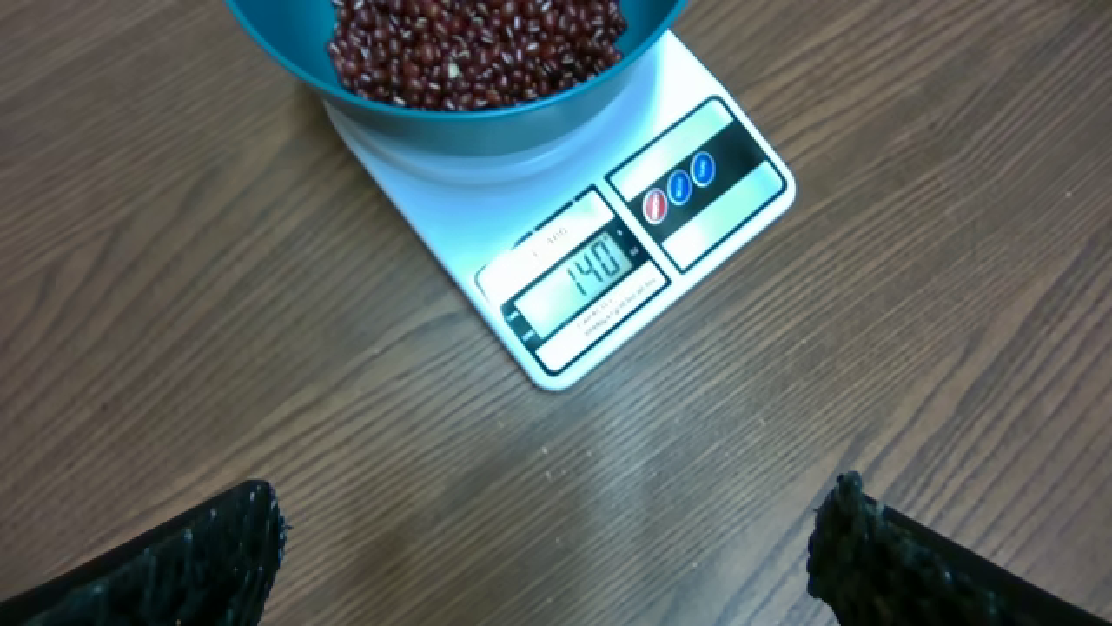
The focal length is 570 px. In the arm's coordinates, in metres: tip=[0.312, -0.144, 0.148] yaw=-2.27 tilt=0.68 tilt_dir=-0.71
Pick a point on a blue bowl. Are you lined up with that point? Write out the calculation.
Blue bowl: pixel (287, 25)
Spot straight below the gripper: (550, 468)
Error right in the picture: about -0.099 m
Error up in the picture: about 0.158 m
Picture right, in the arm's axes = (cos(yaw), sin(yaw)) = (cos(-2.27), sin(-2.27)) = (-0.644, -0.765)
Picture up, in the arm's axes = (-sin(yaw), cos(yaw)) = (0.765, -0.644)
Move = error right * picture right + error up * picture up = -0.099 * (-0.644, -0.765) + 0.158 * (0.765, -0.644) = (0.185, -0.026) m
New position = tip + move = (0.312, -0.144) + (0.185, -0.026) = (0.497, -0.170) m
Length of the move = sqrt(0.185^2 + (-0.026)^2) = 0.187 m
Lined up (within 0.02 m)? 0.187 >= 0.02, so no
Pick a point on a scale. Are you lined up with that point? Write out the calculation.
Scale: pixel (581, 226)
Spot straight below the gripper: (550, 468)
Error right in the picture: about 0.012 m
Error up in the picture: about 0.103 m
Picture right, in the arm's axes = (cos(yaw), sin(yaw)) = (cos(-2.27), sin(-2.27)) = (-0.644, -0.765)
Picture up, in the arm's axes = (-sin(yaw), cos(yaw)) = (0.765, -0.644)
Move = error right * picture right + error up * picture up = 0.012 * (-0.644, -0.765) + 0.103 * (0.765, -0.644) = (0.071, -0.076) m
New position = tip + move = (0.312, -0.144) + (0.071, -0.076) = (0.383, -0.220) m
Length of the move = sqrt(0.071^2 + (-0.076)^2) = 0.104 m
Lined up (within 0.02 m)? 0.104 >= 0.02, so no
